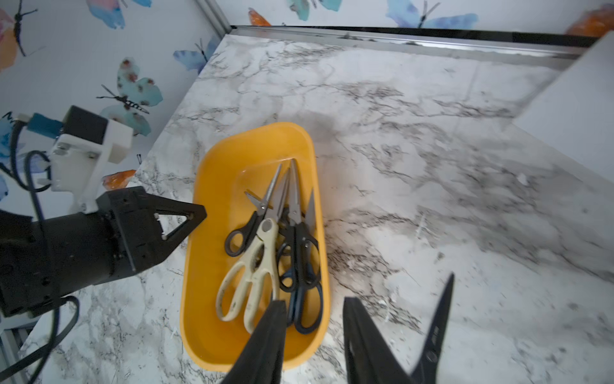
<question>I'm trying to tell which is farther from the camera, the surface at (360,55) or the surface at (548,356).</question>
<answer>the surface at (360,55)</answer>
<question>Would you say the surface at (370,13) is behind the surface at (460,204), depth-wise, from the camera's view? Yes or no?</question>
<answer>yes</answer>
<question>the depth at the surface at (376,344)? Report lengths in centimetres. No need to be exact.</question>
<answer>7 centimeters</answer>
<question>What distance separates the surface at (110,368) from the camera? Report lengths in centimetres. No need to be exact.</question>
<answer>30 centimeters</answer>
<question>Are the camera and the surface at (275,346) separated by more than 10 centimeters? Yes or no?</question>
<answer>no</answer>
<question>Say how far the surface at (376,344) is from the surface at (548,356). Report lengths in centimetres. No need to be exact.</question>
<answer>23 centimeters</answer>
